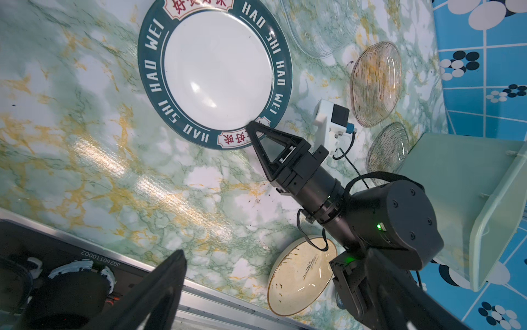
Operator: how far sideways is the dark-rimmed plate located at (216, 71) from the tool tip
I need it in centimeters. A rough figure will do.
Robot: 7 centimeters left.
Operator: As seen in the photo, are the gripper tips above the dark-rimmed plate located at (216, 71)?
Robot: No.
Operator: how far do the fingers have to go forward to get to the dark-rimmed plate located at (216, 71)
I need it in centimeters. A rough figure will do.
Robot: 20 centimeters.
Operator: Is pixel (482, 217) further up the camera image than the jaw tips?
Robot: Yes.
